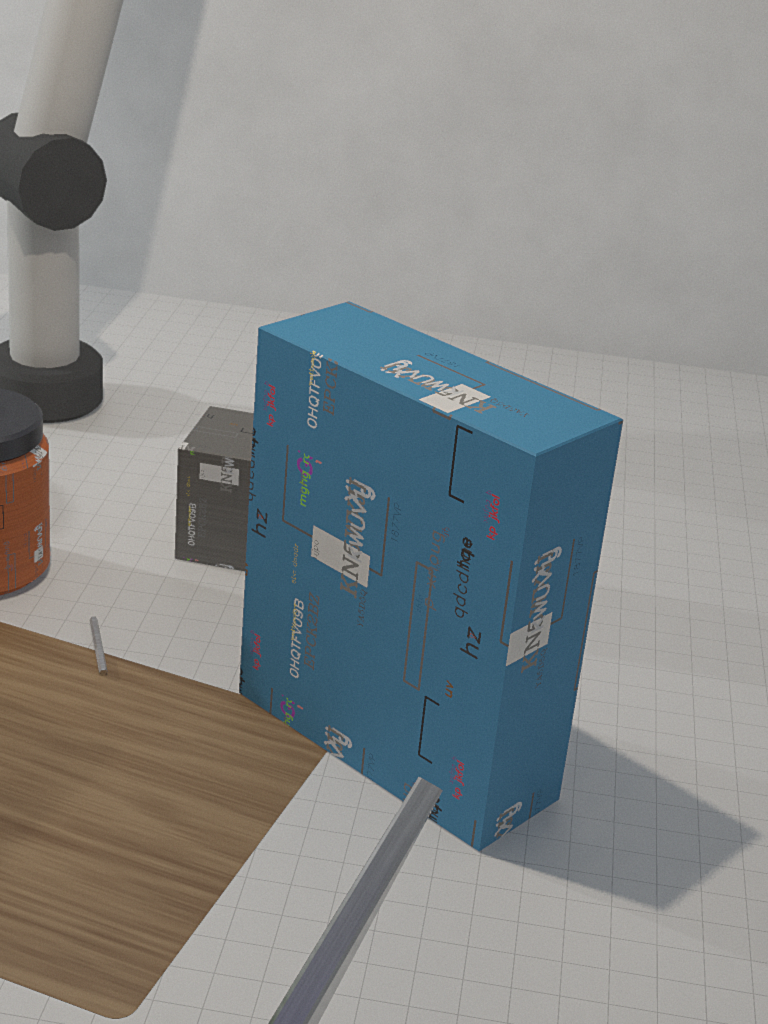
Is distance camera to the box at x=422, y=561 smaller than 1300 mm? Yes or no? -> Yes
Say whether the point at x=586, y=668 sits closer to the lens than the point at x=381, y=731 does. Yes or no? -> No
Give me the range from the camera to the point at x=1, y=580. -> The point at x=1, y=580 sits about 899 mm away.
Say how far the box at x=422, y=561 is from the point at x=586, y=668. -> roughly 209 mm
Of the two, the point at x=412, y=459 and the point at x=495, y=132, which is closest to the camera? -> The point at x=412, y=459 is the nearer one.
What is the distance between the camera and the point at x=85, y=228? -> 1318 mm.
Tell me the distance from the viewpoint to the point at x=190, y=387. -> Around 1179 mm.
